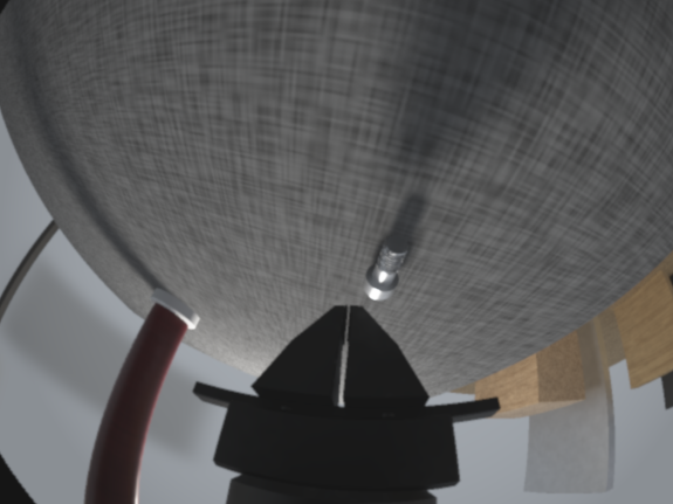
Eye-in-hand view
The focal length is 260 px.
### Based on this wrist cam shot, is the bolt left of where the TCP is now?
No

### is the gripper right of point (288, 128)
Yes

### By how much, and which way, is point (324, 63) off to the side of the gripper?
Left 0.7 centimetres

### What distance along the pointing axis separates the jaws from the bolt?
1.2 centimetres

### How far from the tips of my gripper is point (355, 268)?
3.5 centimetres

